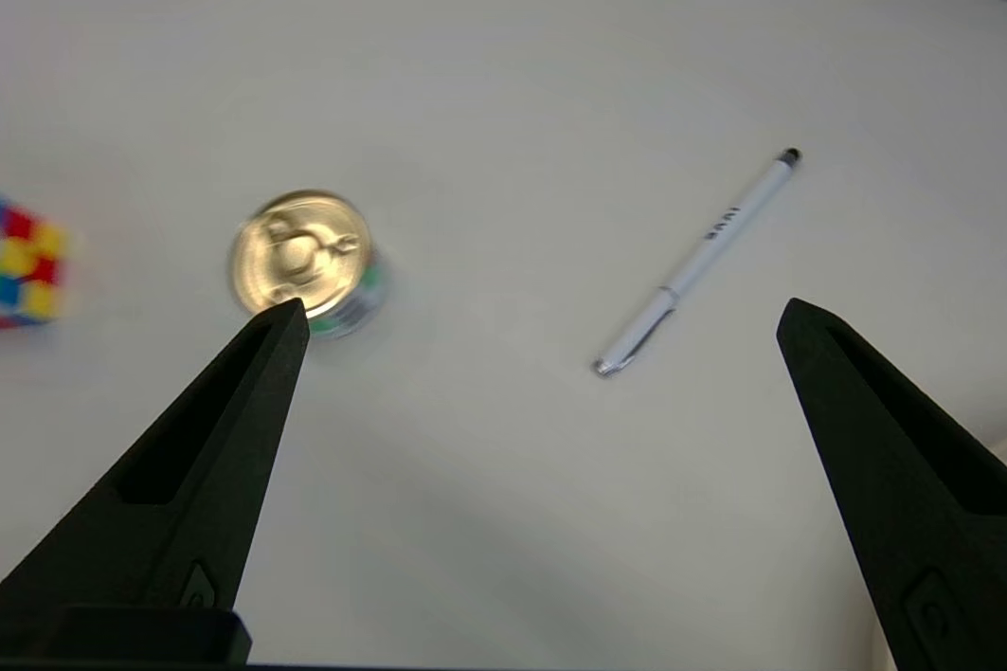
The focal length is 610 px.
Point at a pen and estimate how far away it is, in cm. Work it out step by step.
Location: (695, 260)
Endpoints: (600, 375), (797, 149)
Size in the image = sqrt((797 - 600)^2 + (375 - 149)^2) = 300 px
Physical size: about 16.1 cm
Depth = focal length * physical size / size in the image = 610 * 16.1 / 300 = 32.7 cm
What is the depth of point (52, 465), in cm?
34.4
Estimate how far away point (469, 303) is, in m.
0.329
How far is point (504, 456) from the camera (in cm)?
30.0
